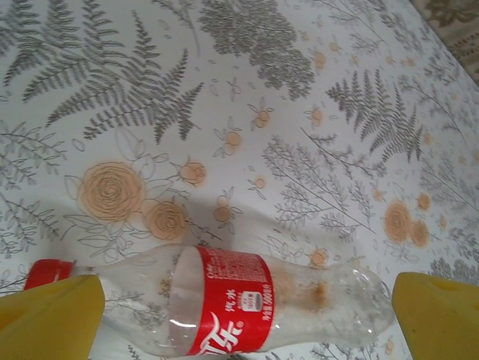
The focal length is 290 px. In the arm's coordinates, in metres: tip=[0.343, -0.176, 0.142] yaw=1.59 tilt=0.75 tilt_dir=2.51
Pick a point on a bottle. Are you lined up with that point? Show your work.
Bottle: pixel (340, 309)
Going straight down, the gripper lands at: (157, 250)
Error right in the picture: about 0.170 m
Error up in the picture: about -0.065 m
Picture right, in the arm's axes = (cos(yaw), sin(yaw)) = (cos(1.59), sin(1.59)) = (-0.019, 1.000)
Picture up, in the arm's axes = (-sin(yaw), cos(yaw)) = (-1.000, -0.019)
Move = error right * picture right + error up * picture up = 0.170 * (-0.019, 1.000) + (-0.065) * (-1.000, -0.019) = (0.062, 0.171) m
New position = tip + move = (0.343, -0.176) + (0.062, 0.171) = (0.405, -0.005) m
Distance to move = sqrt(0.062^2 + 0.171^2) = 0.182 m
Lined up (within 0.02 m)? 0.182 >= 0.02, so no
